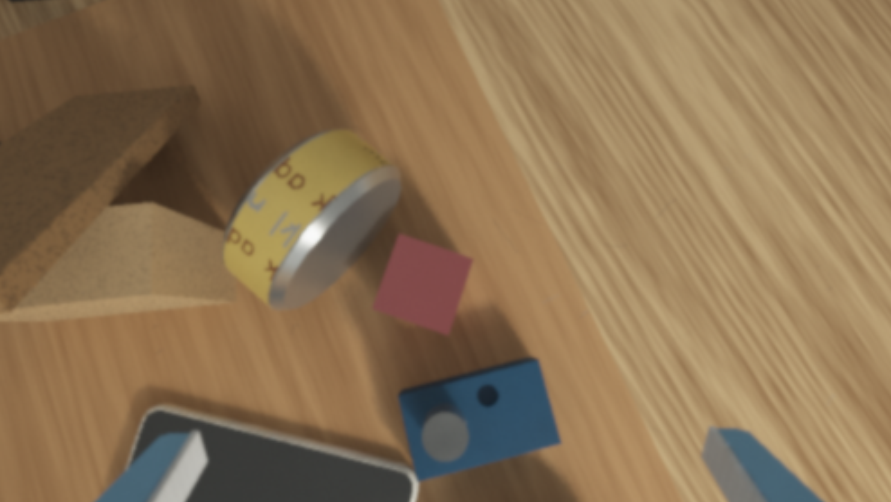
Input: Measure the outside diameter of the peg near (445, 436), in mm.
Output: 20 millimeters
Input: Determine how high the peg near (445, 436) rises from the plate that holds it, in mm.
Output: 22 millimeters
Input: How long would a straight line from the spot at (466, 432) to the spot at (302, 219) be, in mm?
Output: 114 millimeters
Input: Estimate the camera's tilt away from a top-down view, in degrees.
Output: 8°
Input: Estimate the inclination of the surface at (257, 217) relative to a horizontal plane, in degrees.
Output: 19°
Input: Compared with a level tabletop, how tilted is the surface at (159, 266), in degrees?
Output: 88°
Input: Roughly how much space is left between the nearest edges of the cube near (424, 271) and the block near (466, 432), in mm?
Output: 22 millimeters
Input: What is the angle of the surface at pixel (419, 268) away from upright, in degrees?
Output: 90°
